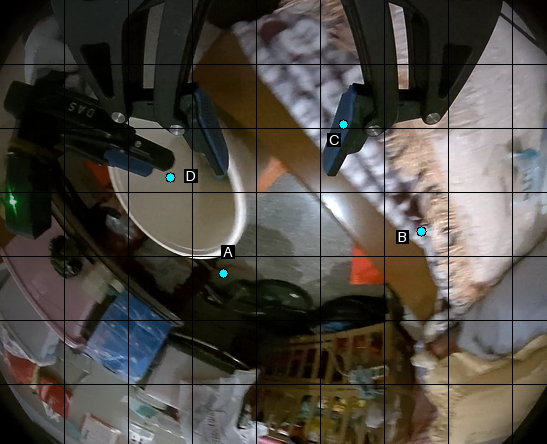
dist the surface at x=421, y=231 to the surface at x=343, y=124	17.1 centimeters
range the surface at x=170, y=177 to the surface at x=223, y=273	87.9 centimeters
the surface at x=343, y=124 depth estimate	7.9 centimeters
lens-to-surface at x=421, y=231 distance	18.4 centimeters
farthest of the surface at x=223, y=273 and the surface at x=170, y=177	the surface at x=223, y=273
